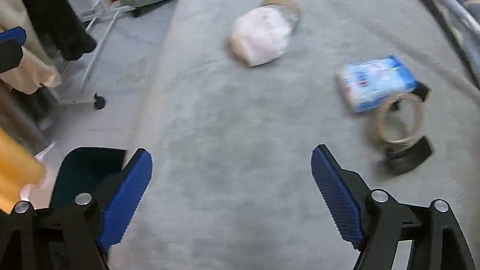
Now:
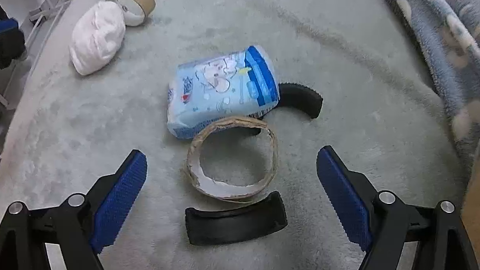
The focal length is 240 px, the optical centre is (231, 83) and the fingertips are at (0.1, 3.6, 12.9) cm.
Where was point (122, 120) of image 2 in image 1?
[307, 101]
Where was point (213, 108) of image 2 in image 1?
[387, 89]
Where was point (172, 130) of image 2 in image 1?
[357, 104]
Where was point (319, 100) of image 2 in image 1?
[427, 89]
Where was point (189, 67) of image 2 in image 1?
[356, 65]
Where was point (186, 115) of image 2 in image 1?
[370, 93]
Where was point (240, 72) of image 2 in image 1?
[391, 70]
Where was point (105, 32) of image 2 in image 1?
[283, 32]
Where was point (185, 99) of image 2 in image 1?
[363, 84]
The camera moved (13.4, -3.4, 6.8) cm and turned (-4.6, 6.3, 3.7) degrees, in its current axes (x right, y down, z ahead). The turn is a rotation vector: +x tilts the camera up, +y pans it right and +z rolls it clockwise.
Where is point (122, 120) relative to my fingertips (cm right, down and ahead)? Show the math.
Match in image 1: (307, 101)
Lens distortion: too large to triangulate
Depth by eye ≈ 16.8 cm
Right of the camera ≈ -8.3 cm
Down from the camera ≈ 2.8 cm
From the fingertips = (right, down, depth) − fingertips = (-8.3, 2.8, 16.8) − (0.1, 3.6, 12.9) = (-8.4, -0.8, 3.9) cm
Would closing now pinch that exact spot? no
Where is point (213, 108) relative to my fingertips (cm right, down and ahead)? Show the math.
Match in image 1: (387, 89)
Lens distortion: too large to triangulate
Depth by eye ≈ 13.9 cm
Right of the camera = (x − centre x) × depth / focal length = (213 − 231) × 13.9 / 240 = -1.0 cm
Down from the camera = (y − centre y) × depth / focal length = (108 − 83) × 13.9 / 240 = 1.4 cm
From the fingertips = (right, down, depth) − fingertips = (-1.0, 1.4, 13.9) − (0.1, 3.6, 12.9) = (-1.1, -2.2, 1.0) cm
Would closing now pinch that exact spot? no
